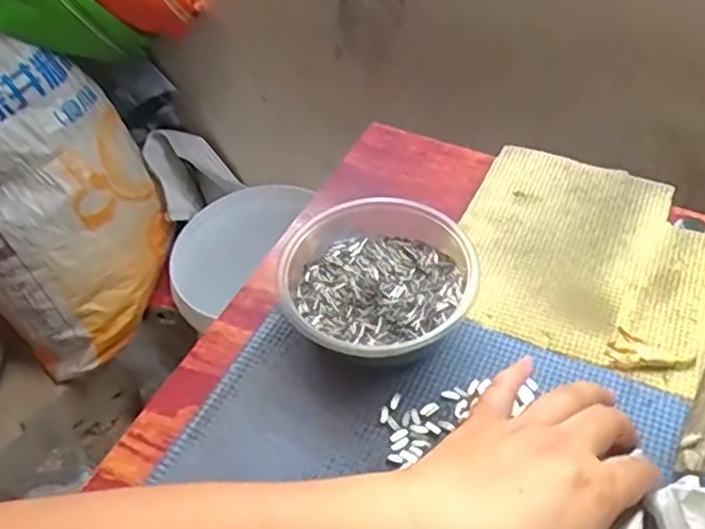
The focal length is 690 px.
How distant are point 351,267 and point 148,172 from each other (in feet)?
2.171

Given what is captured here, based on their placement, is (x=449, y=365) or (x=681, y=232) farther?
(x=681, y=232)

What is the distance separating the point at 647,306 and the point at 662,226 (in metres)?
0.077

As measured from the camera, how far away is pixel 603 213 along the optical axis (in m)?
0.479

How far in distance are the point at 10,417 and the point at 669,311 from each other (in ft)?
3.302

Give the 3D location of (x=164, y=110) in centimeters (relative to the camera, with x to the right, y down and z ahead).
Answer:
(-33.5, -27.4, 124.6)

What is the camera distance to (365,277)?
1.360 feet

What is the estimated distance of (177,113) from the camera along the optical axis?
50.82 inches

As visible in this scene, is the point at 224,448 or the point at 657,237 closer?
the point at 224,448

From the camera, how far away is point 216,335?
45.5 centimetres

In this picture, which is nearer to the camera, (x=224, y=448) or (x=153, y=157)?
(x=224, y=448)

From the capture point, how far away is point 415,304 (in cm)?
39.3

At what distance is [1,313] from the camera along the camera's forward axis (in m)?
1.020

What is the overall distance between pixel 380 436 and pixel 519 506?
0.127 meters

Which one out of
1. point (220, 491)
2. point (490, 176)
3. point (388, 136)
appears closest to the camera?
point (220, 491)

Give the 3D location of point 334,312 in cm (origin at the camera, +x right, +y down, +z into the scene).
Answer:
(-1.0, 2.8, 40.0)

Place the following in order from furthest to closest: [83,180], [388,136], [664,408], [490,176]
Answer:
[83,180] > [388,136] > [490,176] > [664,408]

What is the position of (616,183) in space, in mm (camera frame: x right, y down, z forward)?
(194, -60, 498)

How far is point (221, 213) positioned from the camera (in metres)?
1.142

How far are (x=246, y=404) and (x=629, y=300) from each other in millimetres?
244

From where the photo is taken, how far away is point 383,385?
394mm

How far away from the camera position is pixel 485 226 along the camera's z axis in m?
0.476

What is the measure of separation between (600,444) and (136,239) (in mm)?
866
